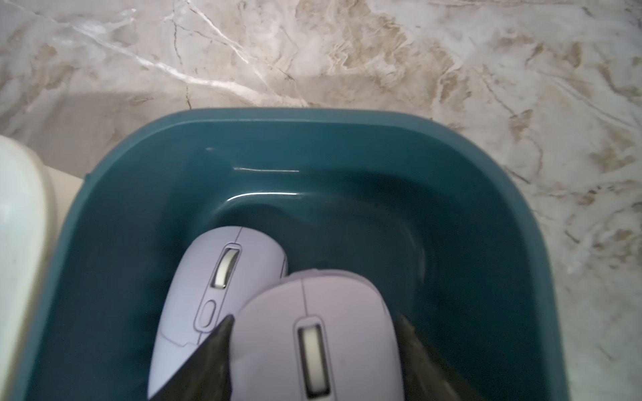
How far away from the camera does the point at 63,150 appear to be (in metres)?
0.17

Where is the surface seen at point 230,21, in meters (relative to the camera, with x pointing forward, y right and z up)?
(0.179, -0.069, 0.132)

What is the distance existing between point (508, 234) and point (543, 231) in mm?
86

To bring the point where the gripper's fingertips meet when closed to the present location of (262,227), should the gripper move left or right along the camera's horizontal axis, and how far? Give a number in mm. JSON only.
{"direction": "left", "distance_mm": 33}

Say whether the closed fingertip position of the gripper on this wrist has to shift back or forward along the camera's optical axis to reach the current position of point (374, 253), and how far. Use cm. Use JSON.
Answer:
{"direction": "forward", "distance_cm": 3.1}

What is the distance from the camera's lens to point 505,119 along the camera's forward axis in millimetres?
142

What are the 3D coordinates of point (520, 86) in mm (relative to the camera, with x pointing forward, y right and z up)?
(145, 132, 68)

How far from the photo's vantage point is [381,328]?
77mm

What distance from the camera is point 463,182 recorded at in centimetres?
8.0

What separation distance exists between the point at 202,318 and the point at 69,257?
2.04 inches

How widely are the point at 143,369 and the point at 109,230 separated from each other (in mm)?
66

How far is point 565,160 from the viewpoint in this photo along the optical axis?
0.13 metres

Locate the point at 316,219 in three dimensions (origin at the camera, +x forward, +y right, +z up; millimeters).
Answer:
(134, 0, -11)

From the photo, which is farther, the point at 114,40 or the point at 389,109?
the point at 114,40

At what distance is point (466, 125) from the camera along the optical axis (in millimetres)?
143

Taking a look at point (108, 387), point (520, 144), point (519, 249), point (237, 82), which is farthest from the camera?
point (237, 82)

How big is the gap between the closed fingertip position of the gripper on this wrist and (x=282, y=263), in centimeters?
3.3

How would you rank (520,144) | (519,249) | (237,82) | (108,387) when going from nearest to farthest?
(519,249) < (108,387) < (520,144) < (237,82)

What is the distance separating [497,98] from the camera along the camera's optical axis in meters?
0.14

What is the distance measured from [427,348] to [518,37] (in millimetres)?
195

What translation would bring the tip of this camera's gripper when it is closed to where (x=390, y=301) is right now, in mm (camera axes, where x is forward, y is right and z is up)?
(26, 39, -1)

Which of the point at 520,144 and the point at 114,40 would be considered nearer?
the point at 520,144

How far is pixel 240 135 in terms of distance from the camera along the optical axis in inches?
3.55

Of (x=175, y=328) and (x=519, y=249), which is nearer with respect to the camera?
(x=519, y=249)

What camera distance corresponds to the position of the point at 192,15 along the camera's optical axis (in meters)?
0.18

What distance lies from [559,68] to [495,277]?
15.4 cm

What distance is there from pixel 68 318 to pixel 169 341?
0.118 feet
